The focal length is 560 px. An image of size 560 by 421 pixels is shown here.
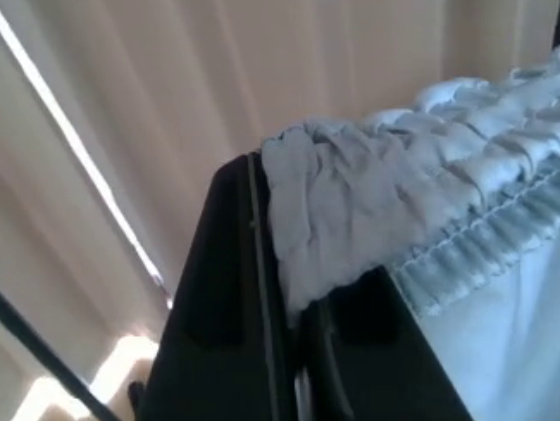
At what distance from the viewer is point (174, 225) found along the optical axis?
93.1 centimetres

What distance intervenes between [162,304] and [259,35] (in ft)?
1.678

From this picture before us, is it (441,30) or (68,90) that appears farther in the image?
(441,30)

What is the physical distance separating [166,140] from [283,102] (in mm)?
189

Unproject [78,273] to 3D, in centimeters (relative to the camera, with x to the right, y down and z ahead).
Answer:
(-34.3, 10.5, 92.1)

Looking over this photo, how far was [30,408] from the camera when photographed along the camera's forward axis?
106.9 cm

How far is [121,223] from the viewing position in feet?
2.809

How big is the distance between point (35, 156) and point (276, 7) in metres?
0.384

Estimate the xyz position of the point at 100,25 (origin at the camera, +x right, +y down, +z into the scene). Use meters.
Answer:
(-0.227, -0.235, 0.681)

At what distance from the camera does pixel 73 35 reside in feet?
2.166

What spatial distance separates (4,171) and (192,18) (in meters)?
0.340

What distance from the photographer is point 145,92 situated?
0.764m

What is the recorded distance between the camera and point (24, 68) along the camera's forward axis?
0.638m

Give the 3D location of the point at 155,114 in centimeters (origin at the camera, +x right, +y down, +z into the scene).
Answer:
(-18.1, -14.0, 79.2)

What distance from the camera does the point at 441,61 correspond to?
0.938 metres

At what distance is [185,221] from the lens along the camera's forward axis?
941 mm

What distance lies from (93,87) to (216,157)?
0.221 meters

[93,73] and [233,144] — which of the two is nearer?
[93,73]

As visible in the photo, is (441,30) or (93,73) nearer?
(93,73)

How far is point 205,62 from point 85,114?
17.5 centimetres

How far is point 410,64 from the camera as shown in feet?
3.041
